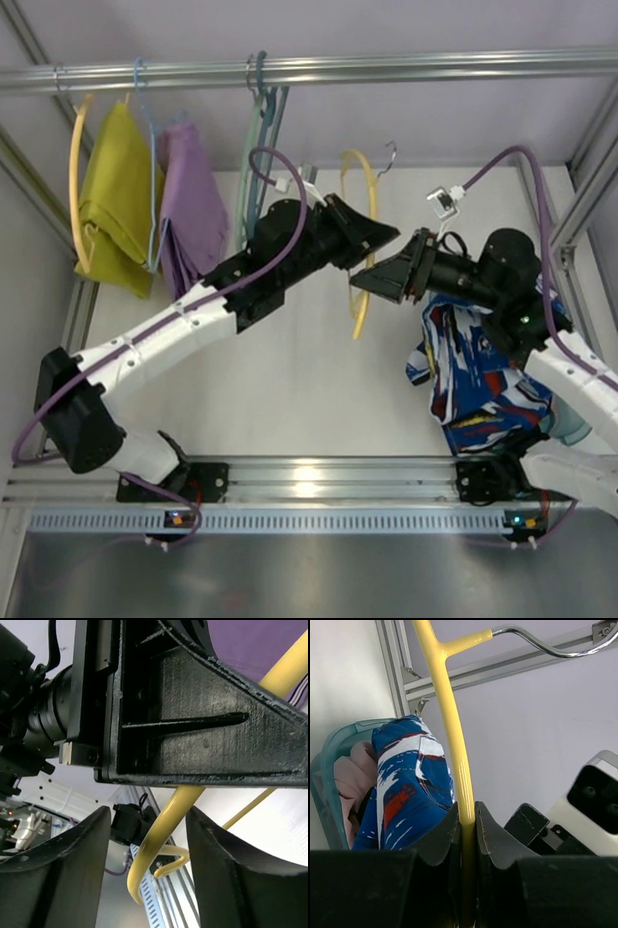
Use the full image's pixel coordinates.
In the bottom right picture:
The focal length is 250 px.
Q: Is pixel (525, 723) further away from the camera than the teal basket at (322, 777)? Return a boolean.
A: true
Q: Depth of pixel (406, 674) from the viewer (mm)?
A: 575 millimeters
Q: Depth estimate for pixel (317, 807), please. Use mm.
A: 396 millimeters
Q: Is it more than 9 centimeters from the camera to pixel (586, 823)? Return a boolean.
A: true
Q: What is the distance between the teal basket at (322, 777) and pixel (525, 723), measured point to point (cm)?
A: 46.8 centimeters
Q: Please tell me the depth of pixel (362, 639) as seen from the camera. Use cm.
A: 52.7 centimeters
